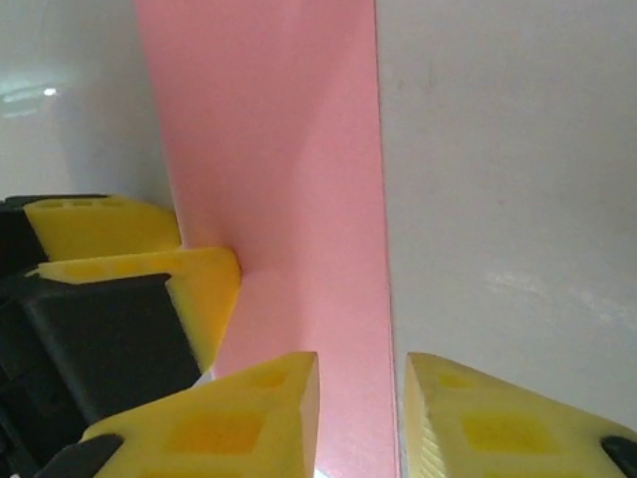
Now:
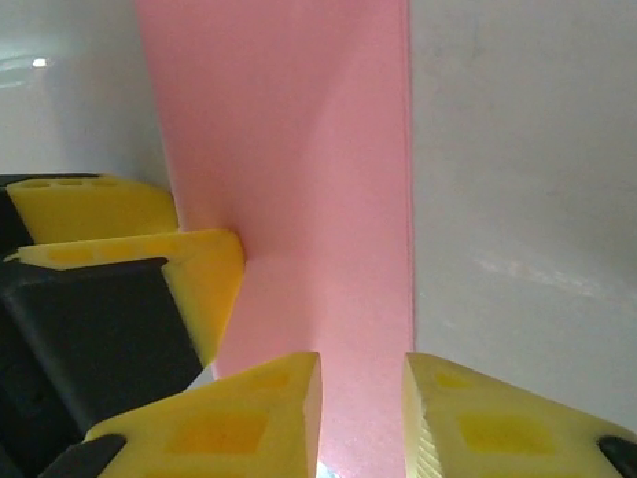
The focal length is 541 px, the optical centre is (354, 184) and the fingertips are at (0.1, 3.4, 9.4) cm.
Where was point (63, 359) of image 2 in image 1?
[77, 364]
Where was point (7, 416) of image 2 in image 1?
[27, 410]
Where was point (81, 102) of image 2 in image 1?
[90, 128]
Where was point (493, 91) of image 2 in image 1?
[448, 117]
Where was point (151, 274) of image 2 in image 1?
[156, 288]
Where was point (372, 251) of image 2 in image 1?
[354, 262]
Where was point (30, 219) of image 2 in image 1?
[45, 236]
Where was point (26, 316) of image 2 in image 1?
[45, 326]
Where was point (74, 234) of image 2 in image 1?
[86, 250]
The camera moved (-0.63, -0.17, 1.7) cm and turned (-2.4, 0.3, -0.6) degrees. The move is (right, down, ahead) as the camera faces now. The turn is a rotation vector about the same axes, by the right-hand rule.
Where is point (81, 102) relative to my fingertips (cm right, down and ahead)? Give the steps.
In image 1: (90, 128)
Lens distortion: small
Corrected for the turn = (90, 128) rotated by (2.4, -0.3, 0.6) degrees = (86, 102)
Disparity in x = 86 - 81 = 5 px, too small to triangulate
Depth by eye ~ 25.1 cm
Right of the camera = (x - centre x) * depth / focal length = (81 - 354) * 25.1 / 541 = -12.7 cm
Down from the camera = (y - centre y) * depth / focal length = (102 - 184) * 25.1 / 541 = -3.8 cm
From the fingertips = (right, down, depth) - fingertips = (-12.7, -3.8, 25.1) - (0.1, 3.4, 9.4) = (-12.8, -7.2, 15.7) cm
Would closing now pinch that exact spot? no
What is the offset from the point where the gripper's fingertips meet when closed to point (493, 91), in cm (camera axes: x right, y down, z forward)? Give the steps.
In image 1: (448, 117)
Lens distortion: small
Corrected for the turn = (448, 117) rotated by (2.4, -0.3, 0.6) degrees = (446, 95)
Disparity in x = 446 - 493 = -47 px
Pixels from centre = 446 - 354 = 92 px
Depth = (focal length * move right - pixels from centre * move ahead) / disparity = (541 * (-0.63) - 92 * 1.7) / (-47) = (-340.83 - 156.4) / (-47) = -497.23 / (-47) = 10.6 cm
Right of the camera = (x - centre x) * depth / focal length = (493 - 354) * 10.6 / 541 = 2.7 cm
Down from the camera = (y - centre y) * depth / focal length = (91 - 184) * 10.6 / 541 = -1.8 cm
From the fingertips = (right, down, depth) - fingertips = (2.7, -1.8, 10.6) - (0.1, 3.4, 9.4) = (2.6, -5.2, 1.2) cm
Would closing now pinch that exact spot? no
